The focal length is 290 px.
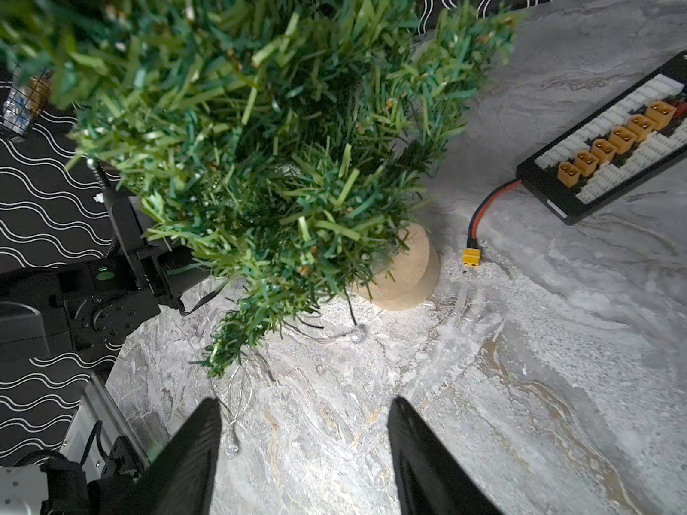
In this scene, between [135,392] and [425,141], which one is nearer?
[425,141]

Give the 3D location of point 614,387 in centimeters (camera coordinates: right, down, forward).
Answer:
(19.8, 9.0, 24.2)

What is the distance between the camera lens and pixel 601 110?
0.289 m

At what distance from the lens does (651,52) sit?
0.303m

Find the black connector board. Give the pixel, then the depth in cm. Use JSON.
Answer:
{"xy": [631, 133], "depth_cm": 26.4}

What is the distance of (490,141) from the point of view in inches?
13.55

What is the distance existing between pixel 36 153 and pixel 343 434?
0.660 meters

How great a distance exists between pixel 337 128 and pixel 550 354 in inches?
9.93

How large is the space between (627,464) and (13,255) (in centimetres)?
82.3

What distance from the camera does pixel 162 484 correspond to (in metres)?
0.056

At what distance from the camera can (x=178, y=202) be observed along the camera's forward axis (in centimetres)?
10.2

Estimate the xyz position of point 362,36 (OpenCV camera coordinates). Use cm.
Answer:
(0.7, -8.2, 11.4)

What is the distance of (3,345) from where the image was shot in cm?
21.6

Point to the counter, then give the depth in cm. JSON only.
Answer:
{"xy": [533, 356], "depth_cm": 26.8}

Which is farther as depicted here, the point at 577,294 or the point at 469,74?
the point at 577,294

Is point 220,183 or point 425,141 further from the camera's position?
point 425,141

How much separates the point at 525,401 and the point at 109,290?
393 millimetres

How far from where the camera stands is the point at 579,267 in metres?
0.274

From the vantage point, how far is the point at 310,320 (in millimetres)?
377
